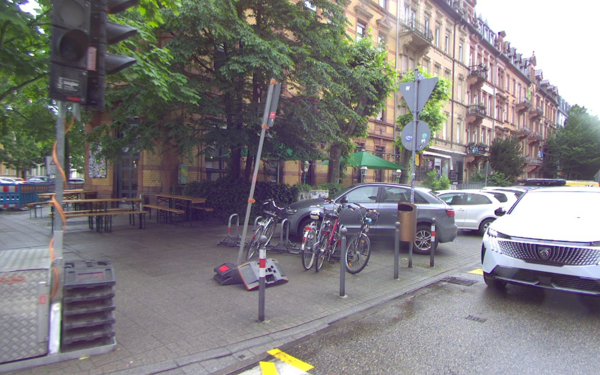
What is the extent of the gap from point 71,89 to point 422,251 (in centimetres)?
762

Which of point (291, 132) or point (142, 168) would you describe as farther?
point (142, 168)

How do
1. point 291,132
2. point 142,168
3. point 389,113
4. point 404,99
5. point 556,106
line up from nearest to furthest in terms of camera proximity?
point 404,99 → point 291,132 → point 142,168 → point 389,113 → point 556,106

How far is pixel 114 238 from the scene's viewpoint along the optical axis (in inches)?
316

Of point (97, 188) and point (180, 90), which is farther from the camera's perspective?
point (97, 188)

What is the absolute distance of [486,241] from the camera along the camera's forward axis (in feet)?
18.4

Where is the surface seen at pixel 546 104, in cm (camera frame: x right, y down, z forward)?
(4201, -1365, 6392)

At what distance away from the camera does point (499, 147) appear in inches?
1404

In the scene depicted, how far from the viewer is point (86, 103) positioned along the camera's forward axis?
3101mm

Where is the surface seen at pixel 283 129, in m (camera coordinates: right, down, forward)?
(-0.46, -1.51, 9.83)

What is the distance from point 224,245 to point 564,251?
19.2ft

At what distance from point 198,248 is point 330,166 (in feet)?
32.3

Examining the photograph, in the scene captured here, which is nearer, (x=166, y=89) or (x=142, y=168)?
(x=166, y=89)

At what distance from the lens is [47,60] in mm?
2911

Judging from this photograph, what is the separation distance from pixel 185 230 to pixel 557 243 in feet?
26.0

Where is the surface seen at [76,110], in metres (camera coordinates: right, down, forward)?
(-1.90, -0.63, 3.04)

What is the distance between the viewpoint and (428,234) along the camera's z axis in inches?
293

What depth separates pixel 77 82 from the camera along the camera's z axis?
119 inches

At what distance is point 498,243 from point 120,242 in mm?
7121

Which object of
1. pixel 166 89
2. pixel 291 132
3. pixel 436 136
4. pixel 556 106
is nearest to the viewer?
pixel 166 89

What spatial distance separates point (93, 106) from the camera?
3238mm

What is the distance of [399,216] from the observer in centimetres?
688

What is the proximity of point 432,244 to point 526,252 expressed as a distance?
3602mm
